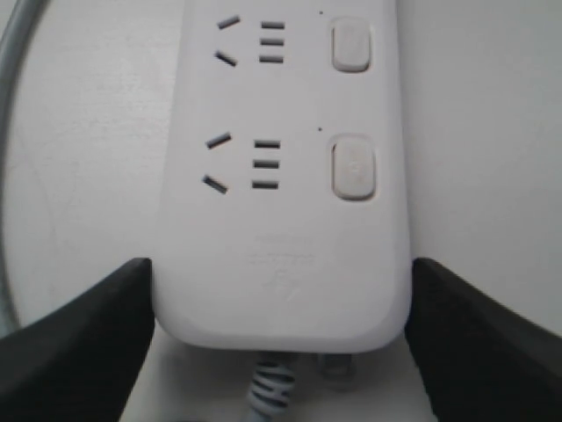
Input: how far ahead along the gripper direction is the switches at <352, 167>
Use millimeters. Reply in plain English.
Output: 16 millimeters in the pointing direction.
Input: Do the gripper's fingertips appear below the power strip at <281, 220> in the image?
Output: Yes.
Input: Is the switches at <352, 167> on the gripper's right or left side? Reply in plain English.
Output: I'm going with right.
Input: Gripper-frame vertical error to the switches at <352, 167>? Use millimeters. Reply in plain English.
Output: Jog 35 millimeters up.
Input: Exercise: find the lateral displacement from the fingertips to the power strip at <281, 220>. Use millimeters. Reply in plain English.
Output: About 1 millimeter to the left.
